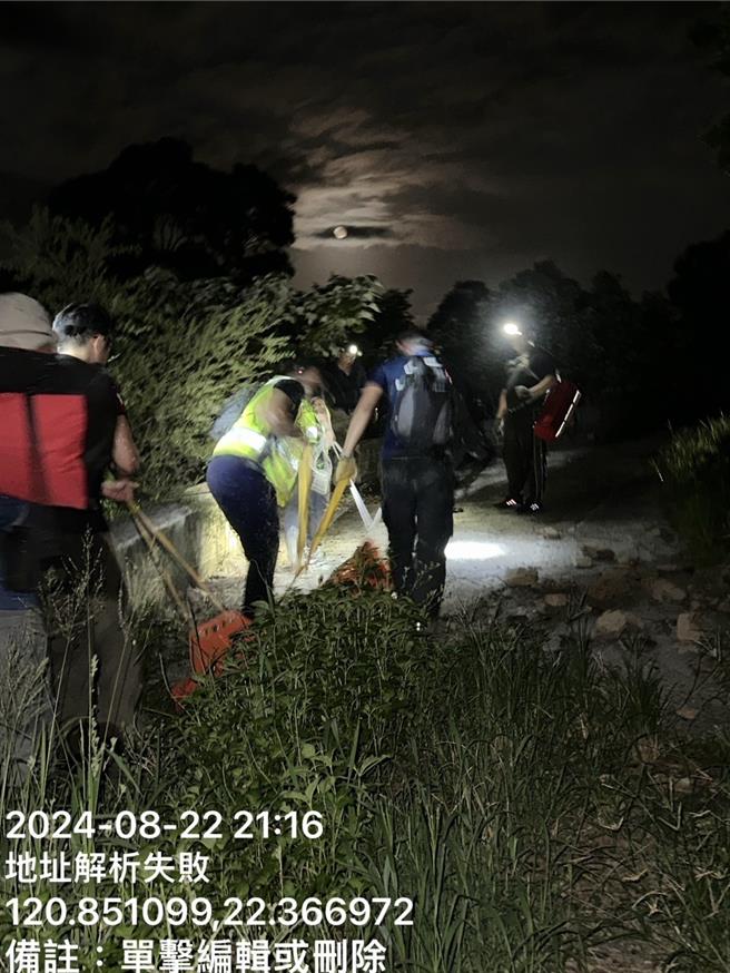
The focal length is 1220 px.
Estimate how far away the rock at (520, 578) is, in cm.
848.4
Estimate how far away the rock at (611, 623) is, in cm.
678.5
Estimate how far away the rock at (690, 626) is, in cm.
657.0
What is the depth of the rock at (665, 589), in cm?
759.4
